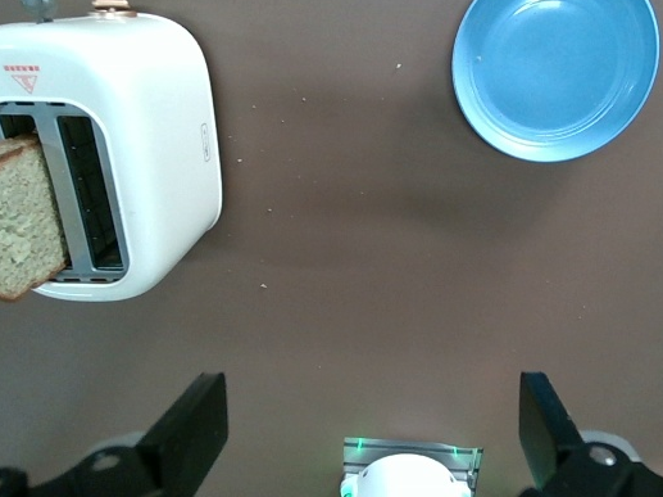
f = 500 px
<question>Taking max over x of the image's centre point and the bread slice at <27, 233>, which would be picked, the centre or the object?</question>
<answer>the centre</answer>
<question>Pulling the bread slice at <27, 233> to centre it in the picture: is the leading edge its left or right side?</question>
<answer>right</answer>
